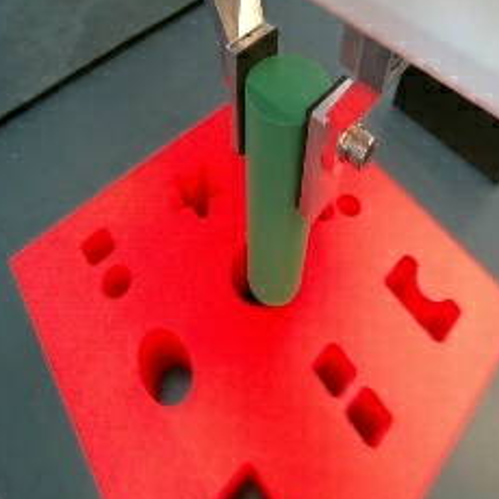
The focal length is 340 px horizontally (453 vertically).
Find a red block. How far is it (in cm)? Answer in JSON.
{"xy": [356, 391], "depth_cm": 18.2}
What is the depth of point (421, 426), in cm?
17.5
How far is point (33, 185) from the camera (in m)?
0.301
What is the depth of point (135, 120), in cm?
33.9
